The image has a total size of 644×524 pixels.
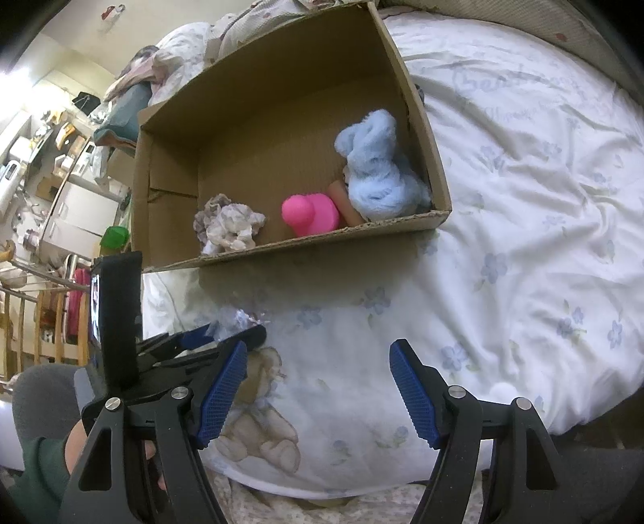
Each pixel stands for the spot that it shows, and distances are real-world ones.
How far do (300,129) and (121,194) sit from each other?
9.739 feet

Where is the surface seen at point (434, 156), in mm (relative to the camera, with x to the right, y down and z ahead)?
(55, -60, 100)

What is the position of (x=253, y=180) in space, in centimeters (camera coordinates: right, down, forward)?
(-7.6, -11.2, 25.7)

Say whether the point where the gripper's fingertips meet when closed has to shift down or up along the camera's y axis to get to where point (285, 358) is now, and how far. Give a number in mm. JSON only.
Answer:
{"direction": "down", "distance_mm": 34}

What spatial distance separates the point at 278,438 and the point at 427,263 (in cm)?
19.9

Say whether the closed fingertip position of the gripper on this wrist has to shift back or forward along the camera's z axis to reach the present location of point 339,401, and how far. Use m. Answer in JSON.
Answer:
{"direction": "forward", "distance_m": 0.052}

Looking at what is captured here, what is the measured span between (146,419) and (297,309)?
16.7cm

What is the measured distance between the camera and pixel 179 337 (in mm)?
208

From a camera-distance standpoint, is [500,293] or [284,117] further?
[284,117]

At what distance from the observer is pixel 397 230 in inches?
6.58

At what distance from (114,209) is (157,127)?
284.4 centimetres

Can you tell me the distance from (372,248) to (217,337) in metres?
0.180

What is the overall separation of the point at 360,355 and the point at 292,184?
175 mm

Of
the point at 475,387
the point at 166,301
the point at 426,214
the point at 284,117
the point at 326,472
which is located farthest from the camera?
the point at 166,301

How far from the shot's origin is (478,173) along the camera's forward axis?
177mm

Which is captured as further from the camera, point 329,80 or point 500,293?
point 329,80

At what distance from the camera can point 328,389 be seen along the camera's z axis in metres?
0.188

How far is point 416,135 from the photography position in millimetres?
139

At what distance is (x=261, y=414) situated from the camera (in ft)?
0.668

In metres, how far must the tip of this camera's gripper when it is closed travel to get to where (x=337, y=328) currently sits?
0.072

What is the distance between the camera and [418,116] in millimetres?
106

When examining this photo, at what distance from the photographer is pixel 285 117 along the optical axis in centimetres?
23.5

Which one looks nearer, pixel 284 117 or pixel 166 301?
pixel 284 117

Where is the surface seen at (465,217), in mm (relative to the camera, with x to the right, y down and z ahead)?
(118, -50, 173)

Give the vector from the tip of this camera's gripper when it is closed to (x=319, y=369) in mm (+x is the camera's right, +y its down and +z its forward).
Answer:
(-2, 38, 67)

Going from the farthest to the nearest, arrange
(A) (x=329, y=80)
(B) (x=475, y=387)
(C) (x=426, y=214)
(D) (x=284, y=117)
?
(D) (x=284, y=117) → (A) (x=329, y=80) → (B) (x=475, y=387) → (C) (x=426, y=214)

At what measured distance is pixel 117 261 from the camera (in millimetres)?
104
